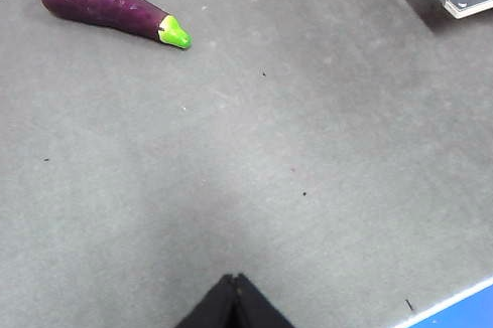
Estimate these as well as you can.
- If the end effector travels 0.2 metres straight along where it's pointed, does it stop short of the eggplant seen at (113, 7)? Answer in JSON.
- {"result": true}
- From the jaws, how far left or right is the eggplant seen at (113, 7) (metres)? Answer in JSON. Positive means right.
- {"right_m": -0.118}
